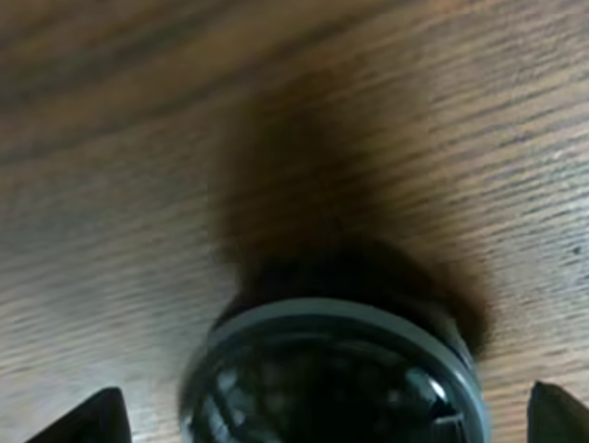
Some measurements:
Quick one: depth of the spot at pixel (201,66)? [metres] Looks like 0.096 metres.
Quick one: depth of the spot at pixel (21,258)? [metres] Looks like 0.118 metres.
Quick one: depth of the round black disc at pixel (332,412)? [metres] Looks like 0.085 metres.
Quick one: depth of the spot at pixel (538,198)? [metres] Looks like 0.096 metres.
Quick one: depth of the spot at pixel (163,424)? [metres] Looks like 0.131 metres.
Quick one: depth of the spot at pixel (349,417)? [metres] Looks like 0.085 metres.
